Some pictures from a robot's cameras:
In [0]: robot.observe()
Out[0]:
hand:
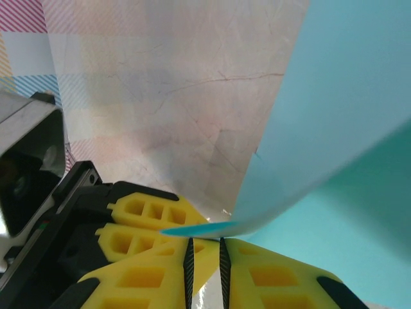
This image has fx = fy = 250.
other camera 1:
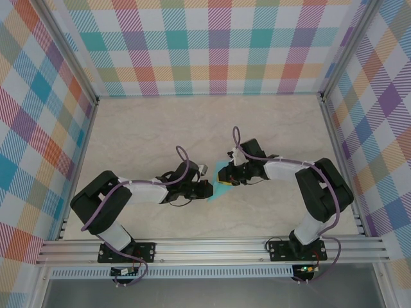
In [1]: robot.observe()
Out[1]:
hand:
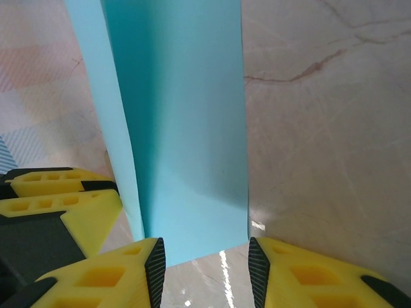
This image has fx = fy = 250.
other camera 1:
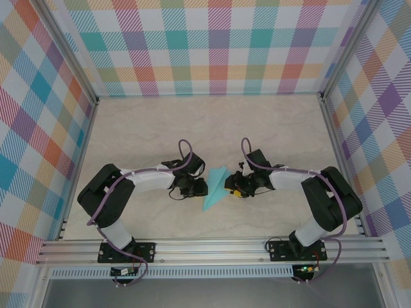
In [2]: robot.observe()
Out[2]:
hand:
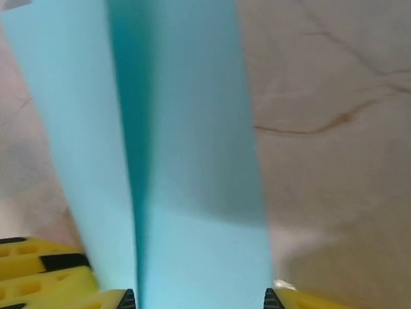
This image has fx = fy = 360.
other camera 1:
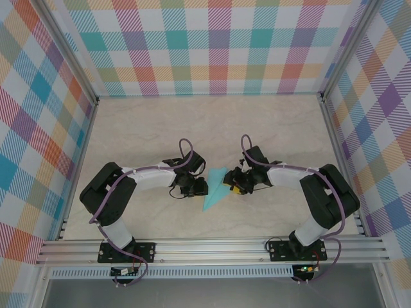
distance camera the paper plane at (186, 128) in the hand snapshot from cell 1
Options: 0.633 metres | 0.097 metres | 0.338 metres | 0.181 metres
0.097 metres

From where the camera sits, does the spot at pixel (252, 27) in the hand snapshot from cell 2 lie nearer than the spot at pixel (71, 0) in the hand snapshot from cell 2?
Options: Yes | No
Yes

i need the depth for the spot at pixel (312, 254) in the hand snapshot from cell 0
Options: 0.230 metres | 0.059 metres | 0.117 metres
0.117 metres

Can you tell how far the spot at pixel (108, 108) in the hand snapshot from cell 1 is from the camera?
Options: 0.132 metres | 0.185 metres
0.132 metres

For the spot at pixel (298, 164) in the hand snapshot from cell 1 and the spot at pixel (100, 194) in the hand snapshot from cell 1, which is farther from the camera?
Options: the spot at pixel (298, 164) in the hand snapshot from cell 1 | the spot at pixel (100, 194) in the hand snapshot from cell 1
the spot at pixel (100, 194) in the hand snapshot from cell 1

